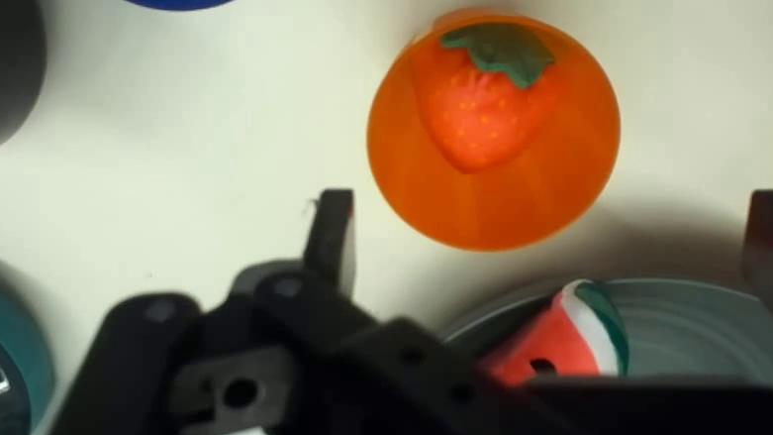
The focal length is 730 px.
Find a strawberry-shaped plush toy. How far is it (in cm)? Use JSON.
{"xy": [485, 70], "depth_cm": 24.6}
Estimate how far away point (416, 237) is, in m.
0.33
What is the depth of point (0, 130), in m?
0.26
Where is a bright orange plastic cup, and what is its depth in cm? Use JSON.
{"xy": [498, 209], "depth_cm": 25.6}
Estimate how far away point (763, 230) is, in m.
0.15
